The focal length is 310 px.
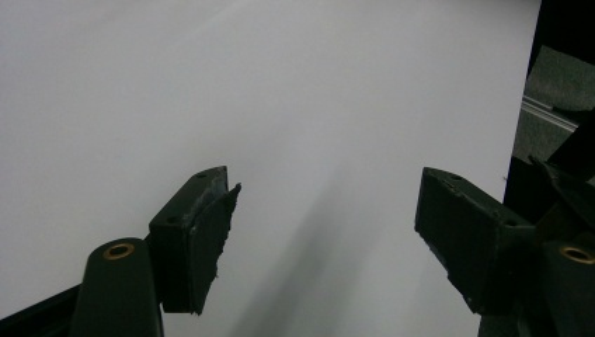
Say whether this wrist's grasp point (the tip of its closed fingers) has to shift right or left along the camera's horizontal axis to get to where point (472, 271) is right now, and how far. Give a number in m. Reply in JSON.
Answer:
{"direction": "right", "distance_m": 0.034}

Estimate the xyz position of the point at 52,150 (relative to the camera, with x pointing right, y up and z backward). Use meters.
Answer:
(-0.148, 0.011, -0.182)

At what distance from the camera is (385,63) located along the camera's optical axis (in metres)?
0.260

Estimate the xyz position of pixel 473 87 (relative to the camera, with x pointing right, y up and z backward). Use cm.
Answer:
(15.1, 6.9, -25.9)

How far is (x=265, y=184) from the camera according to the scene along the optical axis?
0.618 ft

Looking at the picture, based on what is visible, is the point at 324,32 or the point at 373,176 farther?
the point at 324,32

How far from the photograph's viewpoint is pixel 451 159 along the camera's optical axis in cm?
21.6

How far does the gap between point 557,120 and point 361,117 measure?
1.490 meters

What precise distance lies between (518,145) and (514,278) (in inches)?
53.59

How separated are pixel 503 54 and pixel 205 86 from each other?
277 millimetres

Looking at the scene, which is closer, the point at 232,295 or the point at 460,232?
the point at 460,232

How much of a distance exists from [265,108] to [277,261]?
0.356 ft

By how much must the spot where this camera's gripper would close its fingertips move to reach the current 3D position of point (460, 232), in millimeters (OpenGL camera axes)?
(34, -10, 33)

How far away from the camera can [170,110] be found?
0.208m

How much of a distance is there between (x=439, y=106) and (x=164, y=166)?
0.684 feet

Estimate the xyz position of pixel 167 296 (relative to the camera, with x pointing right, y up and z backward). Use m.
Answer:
(-0.030, -0.030, -0.071)

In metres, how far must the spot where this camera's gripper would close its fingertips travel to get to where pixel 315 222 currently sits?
0.070

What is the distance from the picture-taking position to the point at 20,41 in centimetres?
22.3

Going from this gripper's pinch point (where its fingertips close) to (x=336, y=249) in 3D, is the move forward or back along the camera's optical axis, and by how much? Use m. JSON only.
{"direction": "forward", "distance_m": 0.059}

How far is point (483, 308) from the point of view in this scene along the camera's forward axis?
0.072 meters

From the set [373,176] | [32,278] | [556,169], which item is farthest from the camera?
[556,169]

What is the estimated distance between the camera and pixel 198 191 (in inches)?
3.25

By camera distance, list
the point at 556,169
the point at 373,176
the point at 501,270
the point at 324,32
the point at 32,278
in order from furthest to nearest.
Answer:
the point at 556,169
the point at 324,32
the point at 373,176
the point at 32,278
the point at 501,270

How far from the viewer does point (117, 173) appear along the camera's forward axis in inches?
7.07

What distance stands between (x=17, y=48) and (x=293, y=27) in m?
0.209

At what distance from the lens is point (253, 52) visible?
247 millimetres

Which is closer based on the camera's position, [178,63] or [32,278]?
[32,278]
